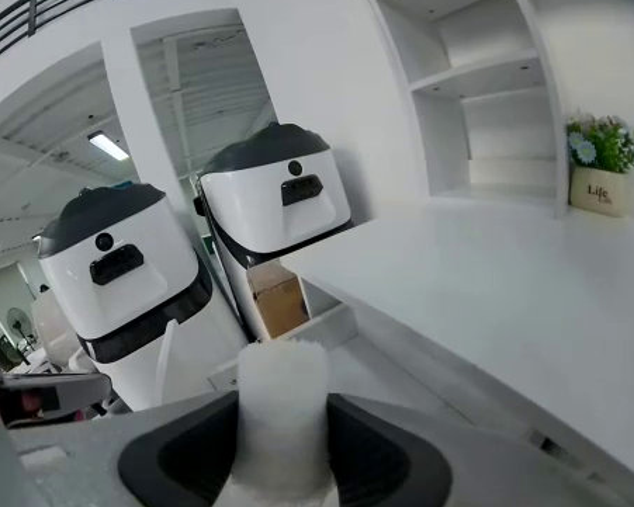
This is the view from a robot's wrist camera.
What depth would a depth sensor at the camera report for the surface at x=325, y=202? Give it in millimetres.
801 mm
For the surface at x=366, y=292 and the surface at x=447, y=197, which is farther from the camera?
the surface at x=447, y=197
Check whether the distance from the camera to the surface at x=249, y=299 exceeds 380 mm. (yes/no)
yes
Is the distance from the camera to the surface at x=415, y=357 smaller than the distance from the camera to the surface at x=272, y=204? (yes/no)
yes
Range to the surface at x=340, y=181? Give it in millimetres.
858 mm
Find the real distance, not the image one, between the surface at x=415, y=357 and the surface at x=340, y=181. Give it in millimetres.
727 mm
